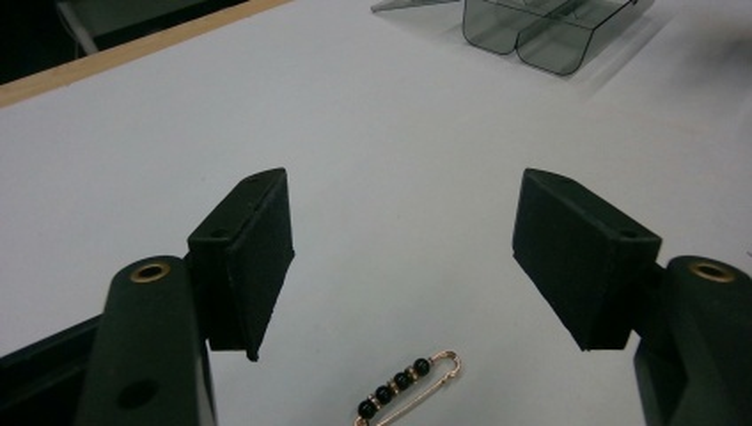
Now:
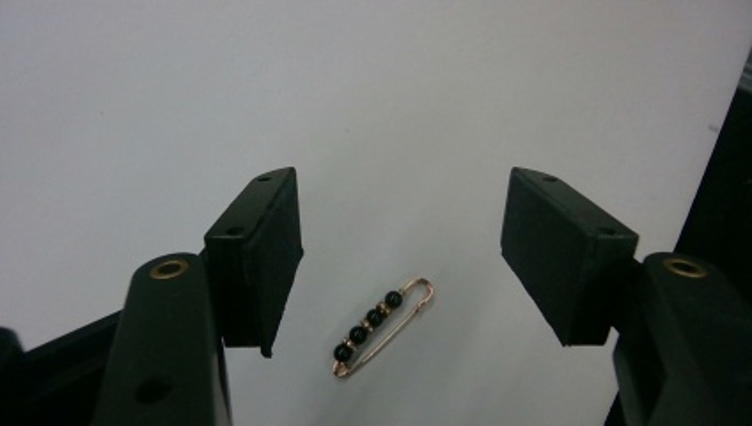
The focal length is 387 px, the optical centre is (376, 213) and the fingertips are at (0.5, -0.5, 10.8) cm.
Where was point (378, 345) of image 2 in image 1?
[403, 408]
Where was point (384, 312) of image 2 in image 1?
[411, 377]
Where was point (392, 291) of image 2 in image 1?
[421, 359]
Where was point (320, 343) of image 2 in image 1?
[345, 399]
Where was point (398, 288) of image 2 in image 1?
[426, 356]
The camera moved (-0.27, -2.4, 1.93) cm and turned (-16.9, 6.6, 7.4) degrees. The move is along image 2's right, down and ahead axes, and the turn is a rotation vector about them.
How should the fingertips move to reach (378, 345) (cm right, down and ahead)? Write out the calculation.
In image 1: (403, 408)
Lens distortion: small
Corrected for the turn = (403, 408) rotated by (16.9, -6.6, -7.4) degrees = (373, 278)
Disparity in y = 278 - 345 = -67 px
Pixels from centre = 278 - 213 = 65 px
Depth = (focal length · move down - pixels from centre · move ahead) / disparity = (387 · (-2.4) - 65 · 1.93) / (-67) = (-928.8 - 125.45) / (-67) = -1054.25 / (-67) = 15.7 cm
Right of the camera = (x - centre x) · depth / focal length = (378 - 376) · 15.7 / 387 = 0.1 cm
Down from the camera = (y - centre y) · depth / focal length = (345 - 213) · 15.7 / 387 = 5.4 cm
From the fingertips = (right, down, depth) - fingertips = (0.1, 5.4, 15.7) - (0.5, -0.5, 10.8) = (-0.4, 5.9, 4.9) cm
Is that point where the fingertips would close? no
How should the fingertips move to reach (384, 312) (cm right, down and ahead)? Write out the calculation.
In image 1: (411, 377)
Lens distortion: small
Corrected for the turn = (411, 377) rotated by (16.9, -6.6, -7.4) degrees = (377, 251)
Disparity in y = 251 - 312 = -61 px
Pixels from centre = 251 - 213 = 38 px
Depth = (focal length · move down - pixels from centre · move ahead) / disparity = (387 · (-2.4) - 38 · 1.93) / (-61) = (-928.8 - 73.34) / (-61) = -1002.14 / (-61) = 16.4 cm
Right of the camera = (x - centre x) · depth / focal length = (384 - 376) · 16.4 / 387 = 0.3 cm
Down from the camera = (y - centre y) · depth / focal length = (312 - 213) · 16.4 / 387 = 4.2 cm
From the fingertips = (right, down, depth) - fingertips = (0.3, 4.2, 16.4) - (0.5, -0.5, 10.8) = (-0.2, 4.7, 5.6) cm
Is that point where the fingertips would close? no
